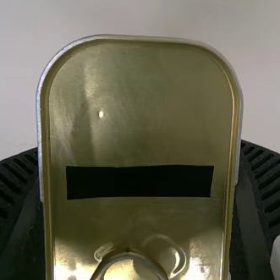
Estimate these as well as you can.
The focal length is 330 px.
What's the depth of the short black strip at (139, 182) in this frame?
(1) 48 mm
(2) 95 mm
2
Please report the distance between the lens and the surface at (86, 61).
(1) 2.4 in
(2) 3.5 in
2
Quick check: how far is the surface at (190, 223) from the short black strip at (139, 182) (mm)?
19 mm
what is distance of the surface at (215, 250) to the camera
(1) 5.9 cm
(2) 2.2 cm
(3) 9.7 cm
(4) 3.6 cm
3
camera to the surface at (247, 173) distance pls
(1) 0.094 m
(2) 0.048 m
1
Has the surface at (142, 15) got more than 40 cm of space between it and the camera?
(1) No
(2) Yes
1
